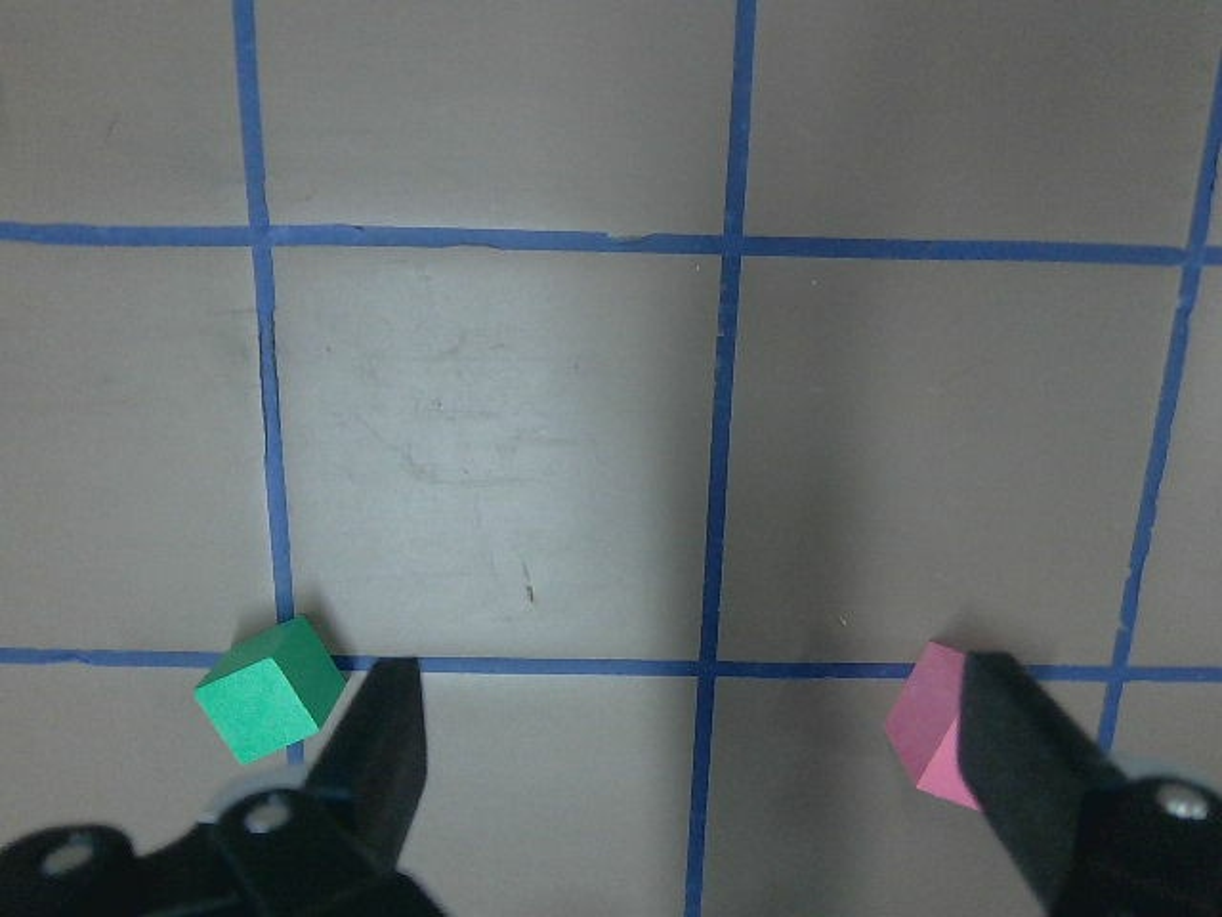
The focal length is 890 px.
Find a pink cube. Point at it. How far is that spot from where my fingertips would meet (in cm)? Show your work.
Where the fingertips would meet: pixel (690, 672), depth ≈ 15.9 cm
Pink cube: pixel (923, 721), depth ≈ 49.0 cm
Ahead = object depth - fingertip depth = 49.0 - 15.9 = 33.1 cm
Right of the fingertips ≈ 15.2 cm
Down from the fingertips ≈ 10.7 cm
Distance = √(ahead² + right² + down²) = √(33.1² + 15.2² + 10.7²) = 38.0 cm
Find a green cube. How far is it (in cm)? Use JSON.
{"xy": [270, 696], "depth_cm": 45.9}
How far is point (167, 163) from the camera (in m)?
0.442
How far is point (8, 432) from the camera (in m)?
0.474
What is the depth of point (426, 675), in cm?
51.5
